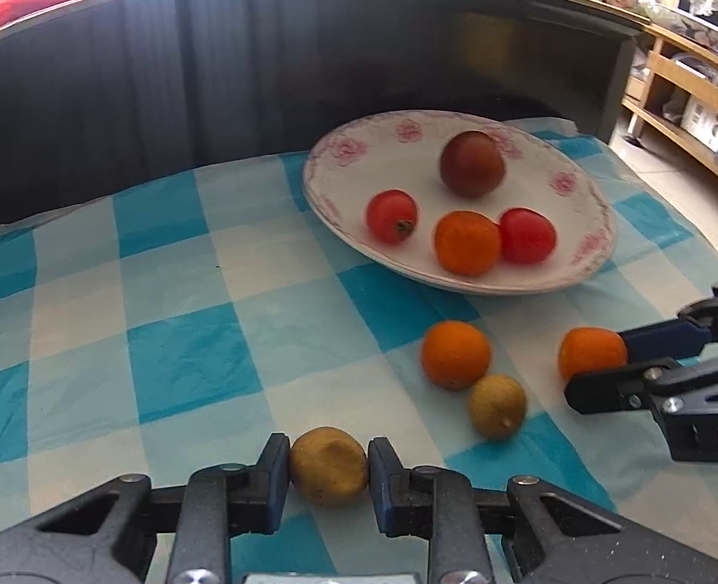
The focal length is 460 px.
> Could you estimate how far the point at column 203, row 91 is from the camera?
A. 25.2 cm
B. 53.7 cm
A. 25.2 cm
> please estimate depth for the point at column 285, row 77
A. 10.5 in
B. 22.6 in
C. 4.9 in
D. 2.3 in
A. 10.5 in
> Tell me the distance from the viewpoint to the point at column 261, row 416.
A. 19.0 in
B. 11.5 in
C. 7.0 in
C. 7.0 in
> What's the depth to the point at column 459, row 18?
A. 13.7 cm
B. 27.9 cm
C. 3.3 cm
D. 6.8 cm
B. 27.9 cm
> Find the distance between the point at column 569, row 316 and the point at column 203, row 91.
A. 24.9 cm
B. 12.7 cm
A. 24.9 cm
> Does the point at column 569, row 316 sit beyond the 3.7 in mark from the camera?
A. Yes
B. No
A. Yes
